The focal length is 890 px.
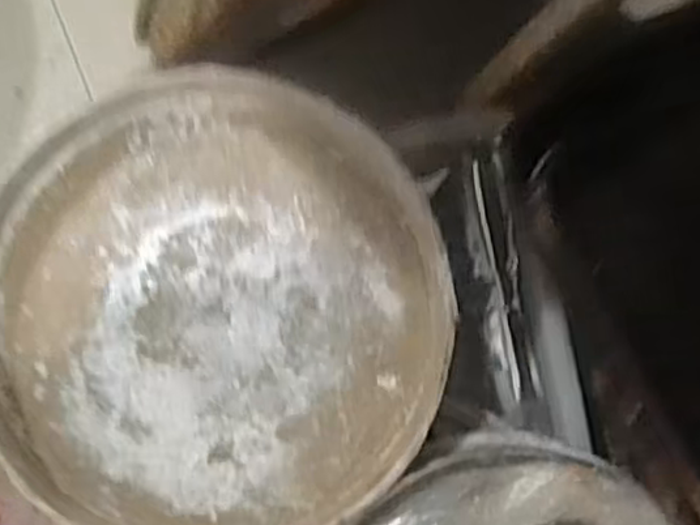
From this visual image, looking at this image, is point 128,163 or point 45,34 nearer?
point 128,163

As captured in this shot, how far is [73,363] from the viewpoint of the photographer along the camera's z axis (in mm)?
607

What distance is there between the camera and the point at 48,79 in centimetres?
90.6

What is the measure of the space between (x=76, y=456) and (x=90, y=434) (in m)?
0.02

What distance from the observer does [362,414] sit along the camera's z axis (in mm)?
627

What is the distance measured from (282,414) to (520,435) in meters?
0.18

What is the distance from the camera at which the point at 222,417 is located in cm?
61.2

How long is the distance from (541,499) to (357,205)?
0.779 ft

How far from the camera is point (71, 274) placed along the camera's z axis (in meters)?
0.61

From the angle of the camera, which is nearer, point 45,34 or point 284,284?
point 284,284

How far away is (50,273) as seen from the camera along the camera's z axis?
61.3cm

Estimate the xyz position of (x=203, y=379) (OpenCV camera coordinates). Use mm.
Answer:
(-102, 81, 611)

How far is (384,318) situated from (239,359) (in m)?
0.11

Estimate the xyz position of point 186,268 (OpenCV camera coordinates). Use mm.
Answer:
(-115, 4, 617)

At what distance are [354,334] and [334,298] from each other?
0.097ft

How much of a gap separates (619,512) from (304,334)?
0.790 ft

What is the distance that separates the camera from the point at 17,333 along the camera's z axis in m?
0.61

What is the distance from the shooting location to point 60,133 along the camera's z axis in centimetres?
59.0

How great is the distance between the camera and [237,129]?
0.64m

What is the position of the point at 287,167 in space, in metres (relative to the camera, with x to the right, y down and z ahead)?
(-0.045, -0.068, 0.637)
